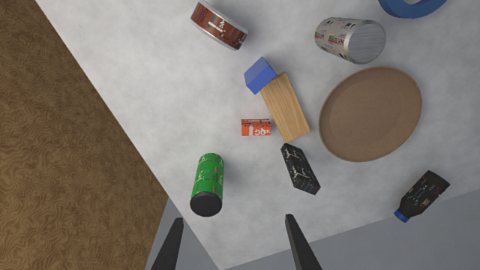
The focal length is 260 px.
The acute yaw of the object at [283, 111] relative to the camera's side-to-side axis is 63°.
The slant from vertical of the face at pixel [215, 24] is 82°.
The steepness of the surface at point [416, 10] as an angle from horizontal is 0°.
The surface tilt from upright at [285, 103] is 90°.
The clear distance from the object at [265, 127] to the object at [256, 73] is 7.4 cm.
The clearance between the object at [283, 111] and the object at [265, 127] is 0.8 cm.
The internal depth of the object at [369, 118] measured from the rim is 1.7 cm.
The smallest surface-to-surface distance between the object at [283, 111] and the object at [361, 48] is 6.8 cm.
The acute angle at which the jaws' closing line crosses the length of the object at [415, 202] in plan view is 63°.
